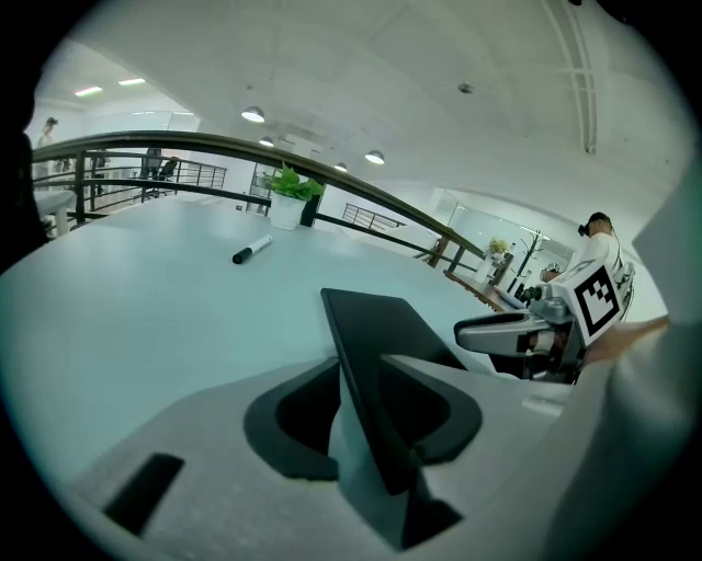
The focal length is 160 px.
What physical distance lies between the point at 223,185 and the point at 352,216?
5539 millimetres

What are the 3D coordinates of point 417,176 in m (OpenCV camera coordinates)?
(1.547, -2.559, 3.696)

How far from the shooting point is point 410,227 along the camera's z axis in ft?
9.336

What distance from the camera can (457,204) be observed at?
4.379m

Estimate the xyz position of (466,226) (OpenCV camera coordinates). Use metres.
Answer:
(3.344, -1.558, 4.375)

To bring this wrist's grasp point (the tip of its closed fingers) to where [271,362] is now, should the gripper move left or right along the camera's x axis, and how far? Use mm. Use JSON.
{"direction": "left", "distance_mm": 78}

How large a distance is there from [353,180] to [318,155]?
6395 mm

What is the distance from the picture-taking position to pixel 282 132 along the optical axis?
4333mm

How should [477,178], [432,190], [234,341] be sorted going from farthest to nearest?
[432,190], [477,178], [234,341]

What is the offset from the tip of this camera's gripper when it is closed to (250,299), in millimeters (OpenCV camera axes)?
(-130, -28, 62)

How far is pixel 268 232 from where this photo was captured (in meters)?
0.397

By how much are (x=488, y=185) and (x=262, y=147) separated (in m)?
3.458

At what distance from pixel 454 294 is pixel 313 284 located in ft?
1.613

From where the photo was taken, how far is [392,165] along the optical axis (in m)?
4.470

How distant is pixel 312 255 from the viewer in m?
0.364

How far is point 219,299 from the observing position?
0.151 meters

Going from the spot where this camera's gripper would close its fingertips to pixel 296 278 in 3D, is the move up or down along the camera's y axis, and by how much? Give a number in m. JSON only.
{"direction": "up", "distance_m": 0.051}

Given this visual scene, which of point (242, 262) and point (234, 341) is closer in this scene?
point (234, 341)

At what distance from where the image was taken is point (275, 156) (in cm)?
55.8

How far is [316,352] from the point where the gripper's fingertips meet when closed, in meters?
0.061

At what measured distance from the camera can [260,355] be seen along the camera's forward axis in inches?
4.73

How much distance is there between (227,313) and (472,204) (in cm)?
556.0

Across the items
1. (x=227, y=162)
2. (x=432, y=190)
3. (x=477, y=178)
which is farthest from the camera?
(x=227, y=162)

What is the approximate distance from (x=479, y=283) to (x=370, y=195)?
3.854 ft

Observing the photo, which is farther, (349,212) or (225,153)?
(349,212)

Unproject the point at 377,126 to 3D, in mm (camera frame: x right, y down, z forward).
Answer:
(586, -4131, 3575)

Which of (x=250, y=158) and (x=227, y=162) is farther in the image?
(x=227, y=162)
